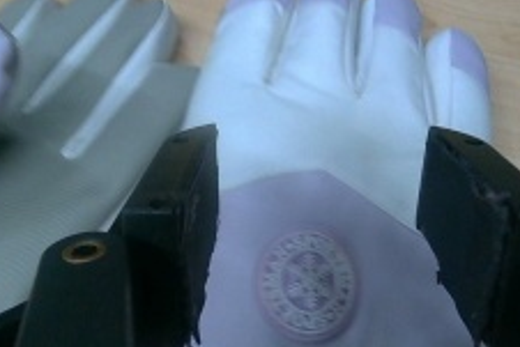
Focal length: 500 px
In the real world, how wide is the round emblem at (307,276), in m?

Best guess: 0.027 m.

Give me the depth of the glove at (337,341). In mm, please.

Roughly 132 mm.

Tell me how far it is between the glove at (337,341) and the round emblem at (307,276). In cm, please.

My estimate is 1.8 cm.

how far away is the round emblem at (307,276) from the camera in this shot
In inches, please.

5.3 in, roughly.

